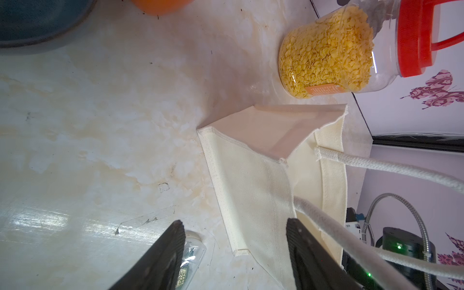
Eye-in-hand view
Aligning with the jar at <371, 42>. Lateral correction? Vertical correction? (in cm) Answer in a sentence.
Shift 19.4 cm to the right and 9.9 cm up.
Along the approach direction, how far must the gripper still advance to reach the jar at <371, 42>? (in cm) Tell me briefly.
19.7 cm along the approach axis.
